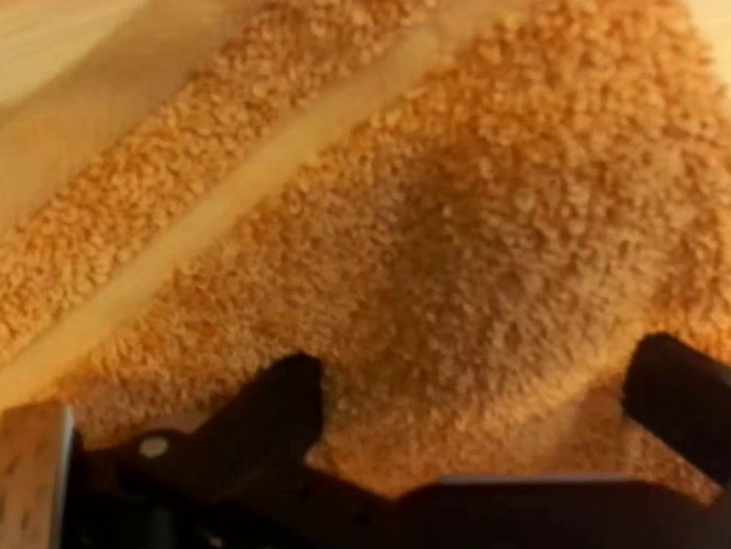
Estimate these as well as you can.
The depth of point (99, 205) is 122 millimetres.
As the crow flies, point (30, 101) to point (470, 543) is 108 millimetres.
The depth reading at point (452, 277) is 129 millimetres.
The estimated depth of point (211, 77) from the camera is 116 millimetres.
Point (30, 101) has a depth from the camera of 116 millimetres.
